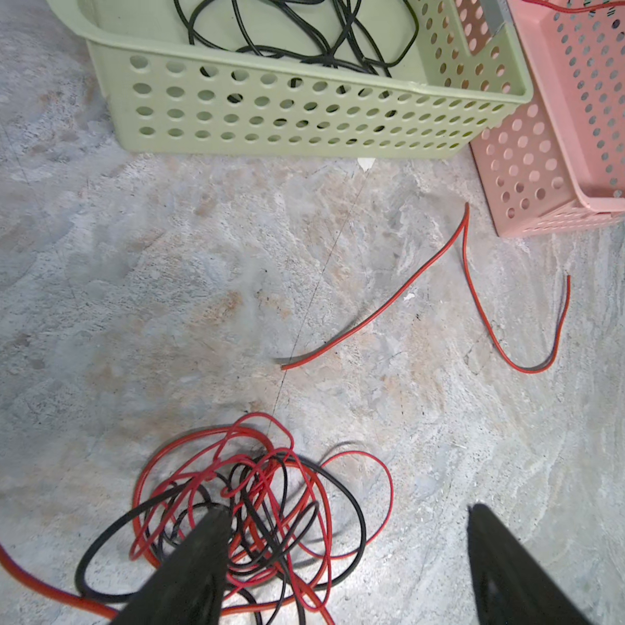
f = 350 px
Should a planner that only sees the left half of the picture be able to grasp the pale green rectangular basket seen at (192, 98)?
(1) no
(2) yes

(2) yes

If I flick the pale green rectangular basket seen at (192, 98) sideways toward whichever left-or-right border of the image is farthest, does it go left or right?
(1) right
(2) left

(1) right

